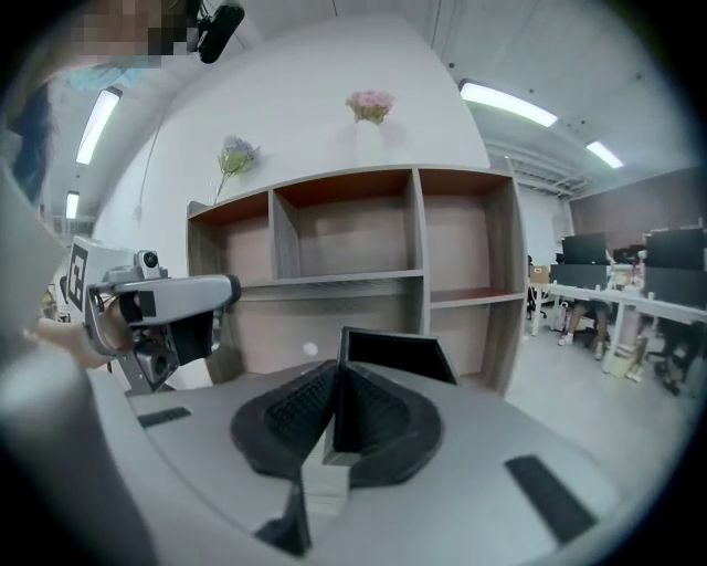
Estimate the camera's range to point [331, 209].
(A) 1076 mm (B) 281 mm (C) 688 mm (D) 440 mm
D
Estimate the camera's range to point [267, 222].
(A) 1896 mm (B) 464 mm (C) 938 mm
B
Estimate the camera's range to point [307, 238].
(A) 460 mm (B) 994 mm
A
Estimate the camera's range to point [486, 279].
(A) 396 mm (B) 830 mm (C) 573 mm (D) 274 mm
A
Estimate the camera's range to point [260, 194].
(A) 174 mm (B) 643 mm (C) 334 mm
C
Estimate the camera's range to point [272, 240].
(A) 1484 mm (B) 705 mm (C) 3124 mm (D) 335 mm
D
Where along the depth axis is point [475, 346], counting from the camera?
(A) 193 mm (B) 405 mm (C) 279 mm (D) 587 mm
B
Point [267, 222] to point [260, 194], how far?
(A) 137 mm (B) 193 mm (C) 270 mm (D) 379 mm
A
